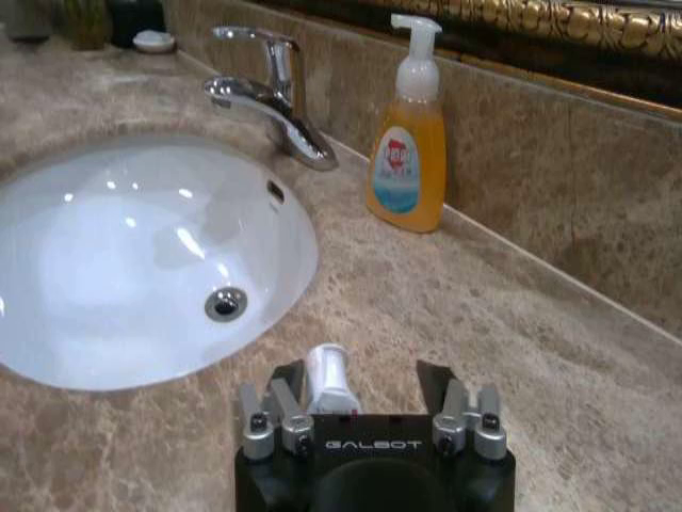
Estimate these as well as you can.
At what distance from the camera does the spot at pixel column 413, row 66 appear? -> 349 millimetres
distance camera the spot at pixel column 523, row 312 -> 309 millimetres
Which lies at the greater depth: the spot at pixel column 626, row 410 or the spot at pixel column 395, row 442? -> the spot at pixel column 626, row 410
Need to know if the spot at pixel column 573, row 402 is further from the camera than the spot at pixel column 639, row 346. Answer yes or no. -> no
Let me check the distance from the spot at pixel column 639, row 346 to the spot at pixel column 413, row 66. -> 275 millimetres
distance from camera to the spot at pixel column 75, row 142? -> 504 millimetres
